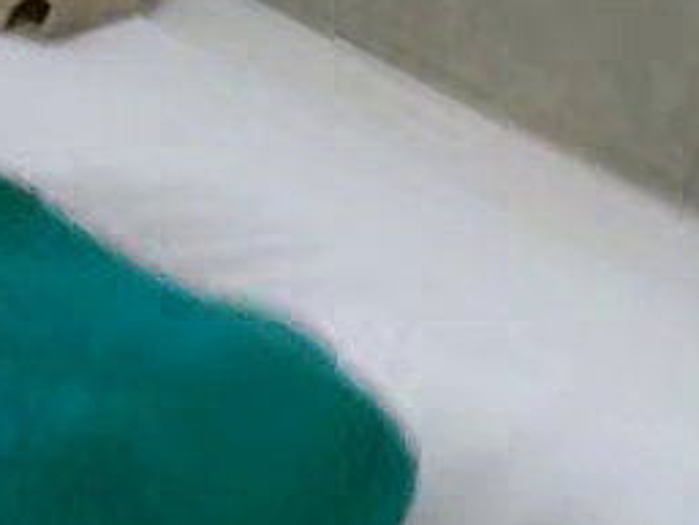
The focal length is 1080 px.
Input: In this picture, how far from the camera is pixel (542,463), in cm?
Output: roughly 35 cm
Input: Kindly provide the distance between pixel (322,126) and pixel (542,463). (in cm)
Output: roughly 30 cm
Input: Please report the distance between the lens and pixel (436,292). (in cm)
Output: roughly 45 cm
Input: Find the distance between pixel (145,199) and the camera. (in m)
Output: roughly 0.43 m
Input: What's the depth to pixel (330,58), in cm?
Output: roughly 75 cm
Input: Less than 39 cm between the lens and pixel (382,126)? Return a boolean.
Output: false
